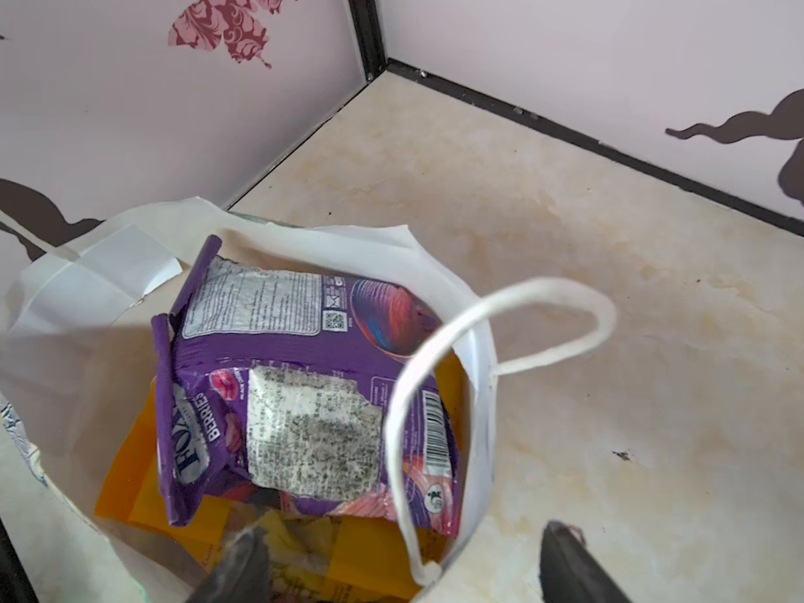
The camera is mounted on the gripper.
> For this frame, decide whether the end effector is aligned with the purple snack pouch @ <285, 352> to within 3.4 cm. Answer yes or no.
no
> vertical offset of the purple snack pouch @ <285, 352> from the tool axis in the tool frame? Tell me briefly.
Go 0.021 m down.
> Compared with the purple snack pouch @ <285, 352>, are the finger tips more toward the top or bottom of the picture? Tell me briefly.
The finger tips are closer to the bottom edge than the purple snack pouch @ <285, 352>.
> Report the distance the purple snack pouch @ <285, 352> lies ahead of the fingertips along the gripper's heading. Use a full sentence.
Moving straight along its axis, the tool tip reaches the level of the purple snack pouch @ <285, 352> after 0.104 m.
